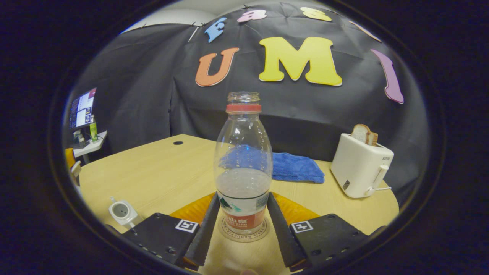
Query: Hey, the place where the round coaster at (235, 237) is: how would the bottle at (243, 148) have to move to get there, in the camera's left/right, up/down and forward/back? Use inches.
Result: left by 0.4 / down by 5.8 / forward by 1.7
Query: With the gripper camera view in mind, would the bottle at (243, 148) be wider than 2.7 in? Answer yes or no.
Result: No.
